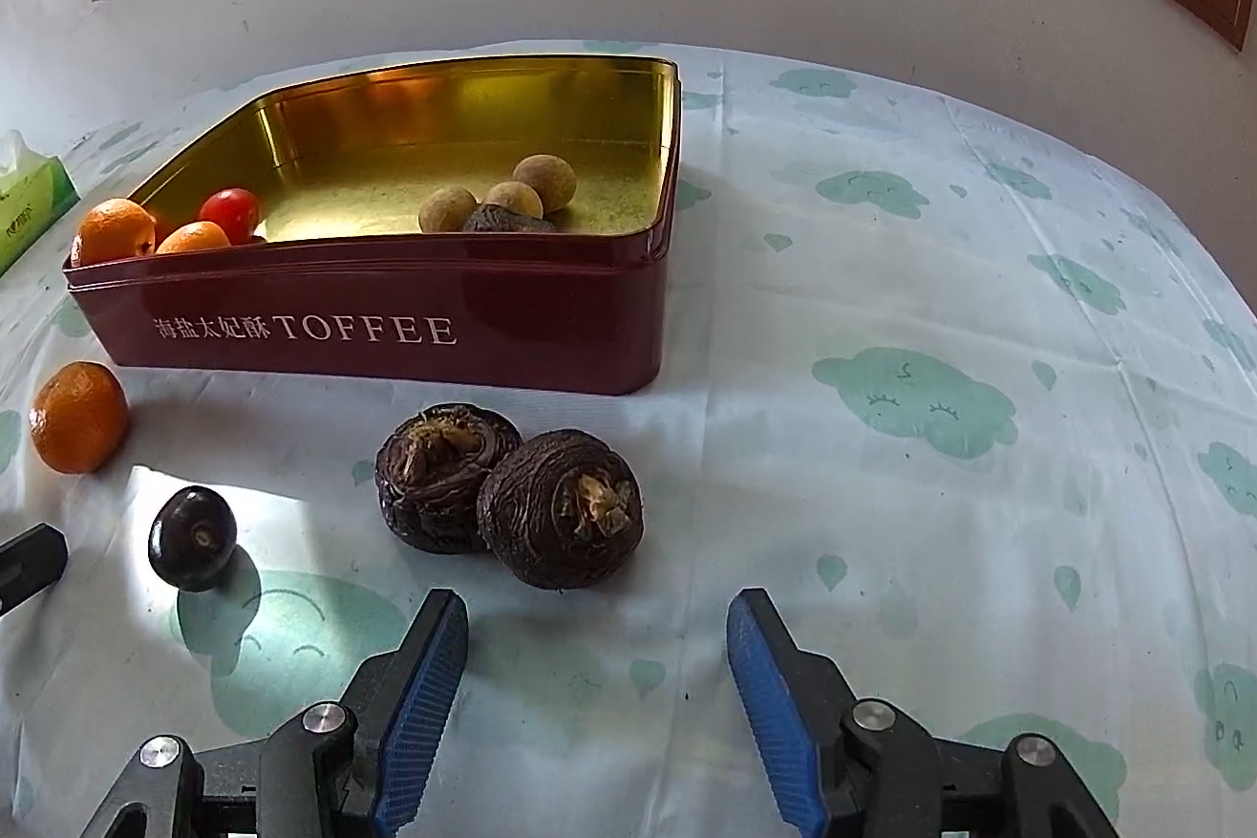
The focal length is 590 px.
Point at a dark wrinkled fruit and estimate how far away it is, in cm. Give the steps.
Location: (559, 512)
Opposite edges: (504, 563), (624, 460)
Apparent size = √((624 − 504)² + (563 − 460)²) = 158 px
Actual size ≈ 3.3 cm
Distance from the camera = focal length × actual size / apparent size = 590 × 3.3 / 158 = 12.3 cm
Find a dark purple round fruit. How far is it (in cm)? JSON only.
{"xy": [193, 538], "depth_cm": 12.0}
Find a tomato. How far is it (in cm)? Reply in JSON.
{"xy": [235, 210], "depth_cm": 21.5}
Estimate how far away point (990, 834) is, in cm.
5.6
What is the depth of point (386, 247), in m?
0.14
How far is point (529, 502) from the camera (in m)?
0.12
